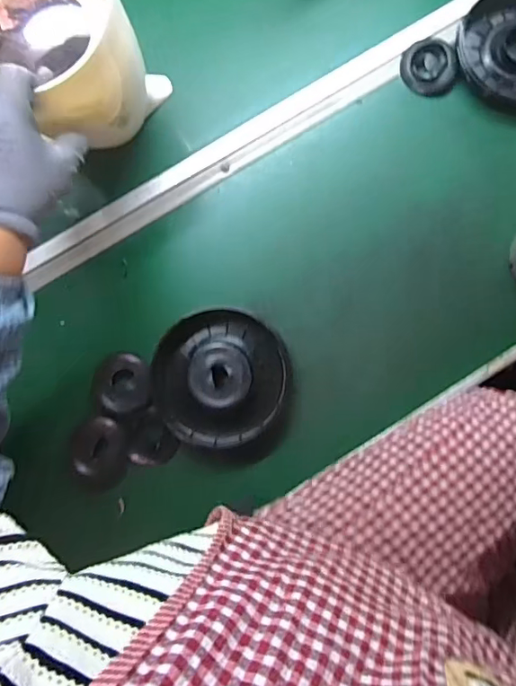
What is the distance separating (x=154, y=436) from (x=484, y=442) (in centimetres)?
31.9

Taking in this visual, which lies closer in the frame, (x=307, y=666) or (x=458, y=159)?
(x=307, y=666)

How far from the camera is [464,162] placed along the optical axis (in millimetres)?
527

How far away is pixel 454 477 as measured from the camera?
0.457 m

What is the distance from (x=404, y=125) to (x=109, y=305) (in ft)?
1.256

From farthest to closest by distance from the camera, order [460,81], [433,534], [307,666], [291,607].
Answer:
[460,81] → [433,534] → [291,607] → [307,666]

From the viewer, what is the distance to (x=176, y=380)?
1.763 ft

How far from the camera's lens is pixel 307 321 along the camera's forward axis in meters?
0.534

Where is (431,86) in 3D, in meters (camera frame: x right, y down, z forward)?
(0.195, -0.290, 0.525)

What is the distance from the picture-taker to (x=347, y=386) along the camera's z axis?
528 mm

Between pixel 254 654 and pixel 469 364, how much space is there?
37.6 cm

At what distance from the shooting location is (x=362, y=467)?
1.595 ft

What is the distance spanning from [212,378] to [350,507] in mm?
176

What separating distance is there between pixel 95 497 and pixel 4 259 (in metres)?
0.271

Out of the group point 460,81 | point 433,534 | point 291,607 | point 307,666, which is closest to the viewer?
point 307,666

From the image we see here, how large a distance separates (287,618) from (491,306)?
15.17 inches

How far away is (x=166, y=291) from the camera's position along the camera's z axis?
555mm

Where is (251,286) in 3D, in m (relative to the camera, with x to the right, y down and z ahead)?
(-0.006, -0.065, 0.545)

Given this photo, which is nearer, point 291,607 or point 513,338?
point 291,607

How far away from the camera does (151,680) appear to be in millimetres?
226

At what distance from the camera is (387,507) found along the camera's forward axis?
1.495 ft

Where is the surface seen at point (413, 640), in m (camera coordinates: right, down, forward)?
(0.090, 0.167, 0.311)

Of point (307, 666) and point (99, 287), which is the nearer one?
point (307, 666)
